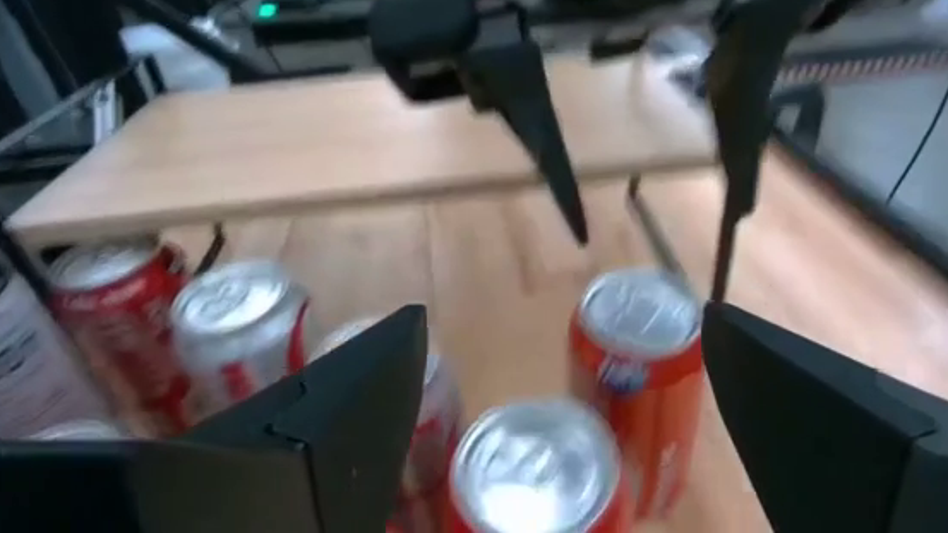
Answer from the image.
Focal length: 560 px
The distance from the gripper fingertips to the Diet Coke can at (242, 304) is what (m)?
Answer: ~0.213 meters
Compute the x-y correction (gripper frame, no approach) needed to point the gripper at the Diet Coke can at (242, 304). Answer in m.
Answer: 0.144 meters left and 0.073 meters down
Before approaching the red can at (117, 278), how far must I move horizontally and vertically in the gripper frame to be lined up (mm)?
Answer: 221 millimeters left and 71 millimeters down
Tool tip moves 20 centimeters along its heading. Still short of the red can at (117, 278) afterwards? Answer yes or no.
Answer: no
